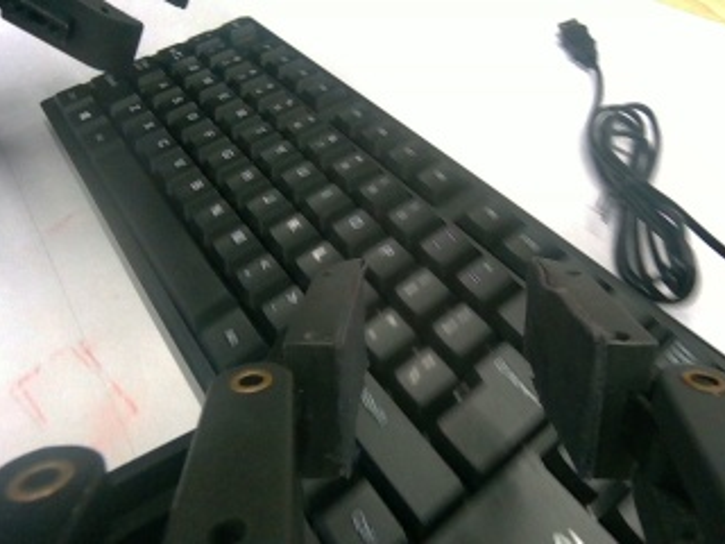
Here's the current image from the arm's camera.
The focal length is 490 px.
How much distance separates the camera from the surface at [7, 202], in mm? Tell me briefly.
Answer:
Along the camera's viewing axis, the surface at [7, 202] is 244 mm out.
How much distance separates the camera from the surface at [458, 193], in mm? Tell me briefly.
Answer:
Along the camera's viewing axis, the surface at [458, 193] is 190 mm out.
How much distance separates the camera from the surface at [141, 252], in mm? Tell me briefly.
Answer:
Along the camera's viewing axis, the surface at [141, 252] is 195 mm out.
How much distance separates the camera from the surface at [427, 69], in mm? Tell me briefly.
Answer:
Along the camera's viewing axis, the surface at [427, 69] is 283 mm out.
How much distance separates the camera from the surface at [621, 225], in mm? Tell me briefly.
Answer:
Along the camera's viewing axis, the surface at [621, 225] is 193 mm out.
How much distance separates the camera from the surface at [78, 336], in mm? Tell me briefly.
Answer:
Along the camera's viewing axis, the surface at [78, 336] is 192 mm out.
